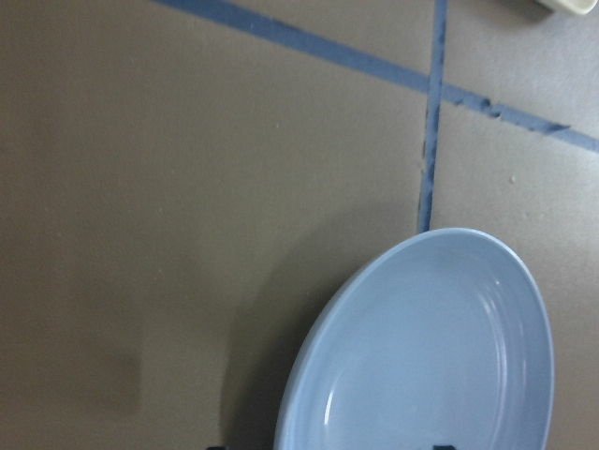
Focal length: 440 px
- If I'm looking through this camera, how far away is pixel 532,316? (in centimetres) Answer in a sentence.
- Pixel 532,316 lies at roughly 26.7 cm from the camera.
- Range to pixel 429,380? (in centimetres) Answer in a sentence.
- The range from the camera to pixel 429,380 is 24.5 cm.
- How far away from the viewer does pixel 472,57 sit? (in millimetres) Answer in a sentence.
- Looking through the camera, pixel 472,57 is about 260 mm away.
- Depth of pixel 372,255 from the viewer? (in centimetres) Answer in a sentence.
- In camera coordinates, pixel 372,255 has a depth of 22.5 cm.
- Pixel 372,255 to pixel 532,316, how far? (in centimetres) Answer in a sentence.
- In the real scene, pixel 372,255 and pixel 532,316 are separated by 12.0 cm, point to point.
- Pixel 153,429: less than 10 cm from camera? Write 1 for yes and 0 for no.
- 0
